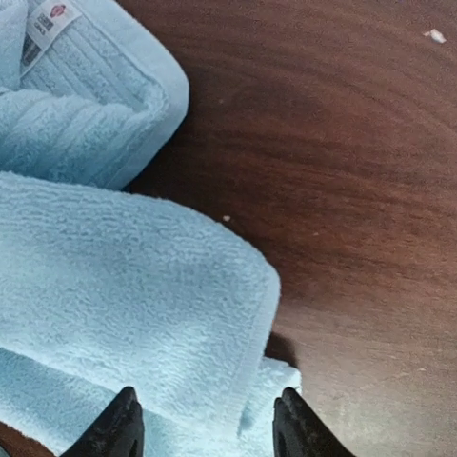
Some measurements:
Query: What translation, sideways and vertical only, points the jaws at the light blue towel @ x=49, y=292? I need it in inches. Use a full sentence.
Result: For a straight-on approach to the light blue towel @ x=49, y=292, shift the end effector 2.0 inches to the left and 1.3 inches up.
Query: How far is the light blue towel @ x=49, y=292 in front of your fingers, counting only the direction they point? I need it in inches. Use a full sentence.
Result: Only counting the approach direction, the light blue towel @ x=49, y=292 is forward of the fingertip plane by 0.6 inches.
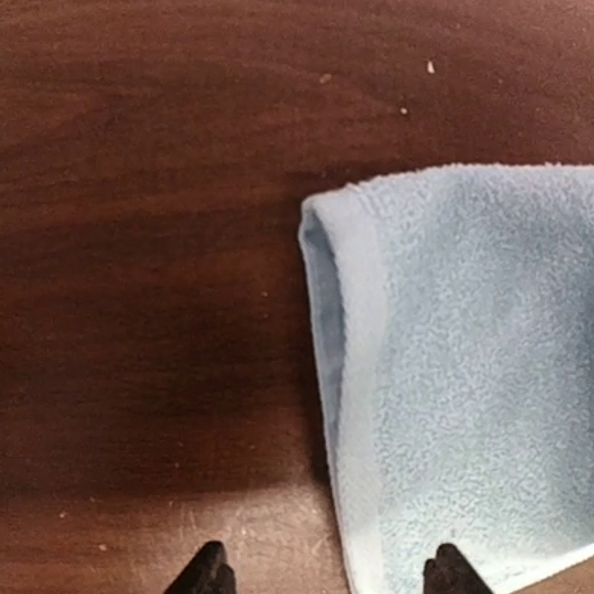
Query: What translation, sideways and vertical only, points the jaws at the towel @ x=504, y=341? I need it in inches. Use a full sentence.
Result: For a straight-on approach to the towel @ x=504, y=341, shift the end effector 2.2 inches to the right and 0.5 inches up.
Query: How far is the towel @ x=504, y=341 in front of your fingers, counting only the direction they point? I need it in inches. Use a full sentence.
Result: Only counting the approach direction, the towel @ x=504, y=341 is forward of the fingertip plane by 2.9 inches.
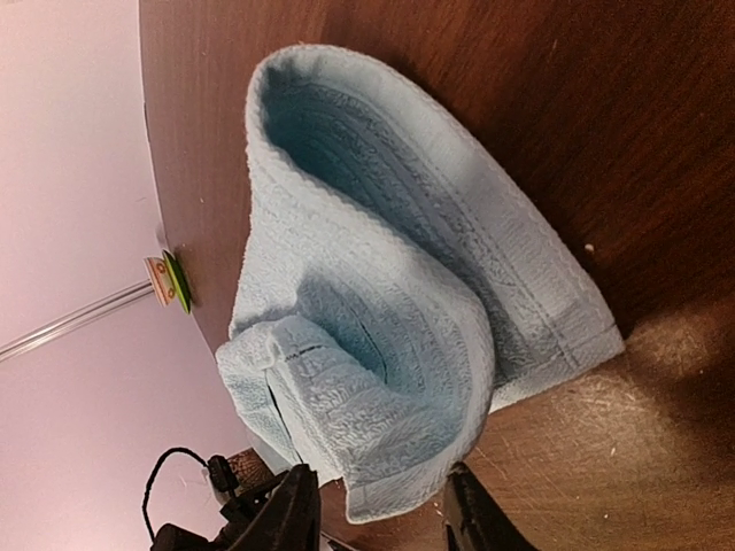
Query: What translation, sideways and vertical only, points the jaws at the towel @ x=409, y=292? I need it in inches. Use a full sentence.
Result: For a straight-on approach to the towel @ x=409, y=292, shift the end effector 0.3 inches to the right and 1.5 inches up.
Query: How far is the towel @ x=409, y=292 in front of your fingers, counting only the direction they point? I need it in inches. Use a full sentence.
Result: Only counting the approach direction, the towel @ x=409, y=292 is forward of the fingertip plane by 1.5 inches.
